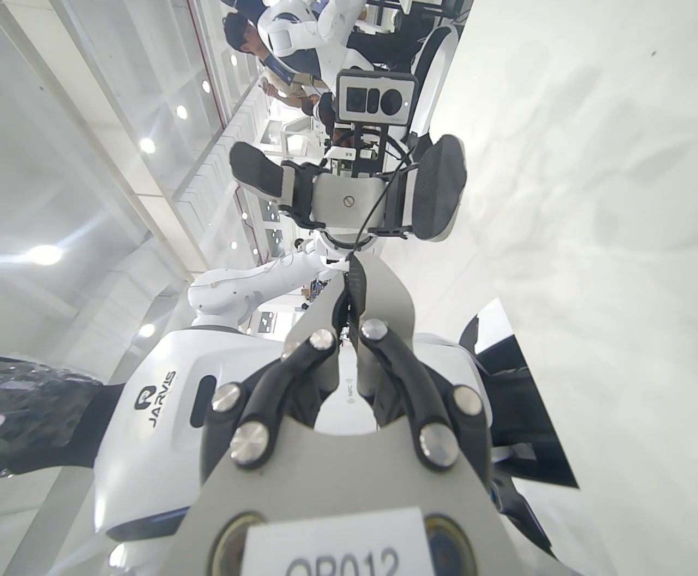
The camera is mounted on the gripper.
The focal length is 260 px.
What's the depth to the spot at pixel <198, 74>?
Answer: About 14 ft.
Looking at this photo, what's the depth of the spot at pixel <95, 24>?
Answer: About 9 ft.
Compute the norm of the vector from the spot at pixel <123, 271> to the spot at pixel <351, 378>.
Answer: About 15 ft.
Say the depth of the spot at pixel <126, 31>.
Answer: About 10 ft.
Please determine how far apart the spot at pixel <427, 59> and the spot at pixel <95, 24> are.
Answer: About 13 ft.
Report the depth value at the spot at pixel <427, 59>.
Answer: About 5 ft.
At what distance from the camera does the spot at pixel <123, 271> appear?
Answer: About 11 ft.
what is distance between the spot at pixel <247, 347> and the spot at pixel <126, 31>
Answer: About 17 ft.
